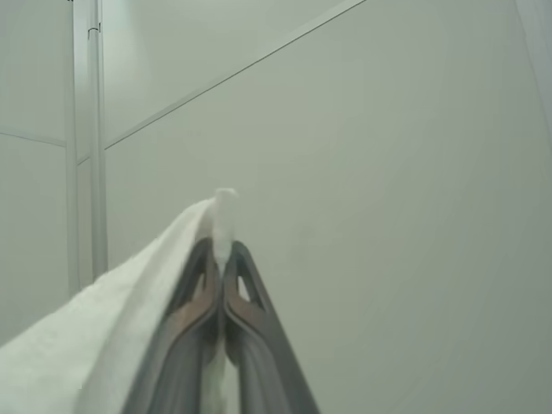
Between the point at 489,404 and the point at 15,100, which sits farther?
the point at 15,100

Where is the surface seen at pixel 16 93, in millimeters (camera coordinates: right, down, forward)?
(-509, -227, 692)

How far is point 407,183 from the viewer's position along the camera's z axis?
417 millimetres

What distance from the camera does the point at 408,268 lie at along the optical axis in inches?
16.09

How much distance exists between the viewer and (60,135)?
0.74 metres

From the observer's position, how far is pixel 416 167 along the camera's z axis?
414 mm

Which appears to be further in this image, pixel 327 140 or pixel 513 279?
pixel 327 140

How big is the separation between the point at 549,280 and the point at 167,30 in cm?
61.7

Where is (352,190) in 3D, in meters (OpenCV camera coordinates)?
(0.082, -0.018, 0.445)

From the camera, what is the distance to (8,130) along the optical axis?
2.188 feet

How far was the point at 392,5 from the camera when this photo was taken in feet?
1.46

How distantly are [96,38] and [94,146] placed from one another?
23.3 centimetres

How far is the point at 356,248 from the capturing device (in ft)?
1.44

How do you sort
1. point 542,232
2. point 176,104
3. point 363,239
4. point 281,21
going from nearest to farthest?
point 542,232
point 363,239
point 281,21
point 176,104

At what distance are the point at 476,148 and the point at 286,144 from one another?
0.651 ft

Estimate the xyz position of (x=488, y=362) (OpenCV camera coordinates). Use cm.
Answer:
(18.7, 14.0, 37.6)

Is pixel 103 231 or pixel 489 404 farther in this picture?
pixel 103 231

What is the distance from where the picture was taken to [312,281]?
1.537ft

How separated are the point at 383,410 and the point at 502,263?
190 mm

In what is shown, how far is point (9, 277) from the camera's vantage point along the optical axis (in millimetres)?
630

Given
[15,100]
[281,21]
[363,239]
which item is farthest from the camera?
[15,100]

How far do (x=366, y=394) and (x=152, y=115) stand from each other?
20.36 inches

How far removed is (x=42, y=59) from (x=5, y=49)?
7.4 cm
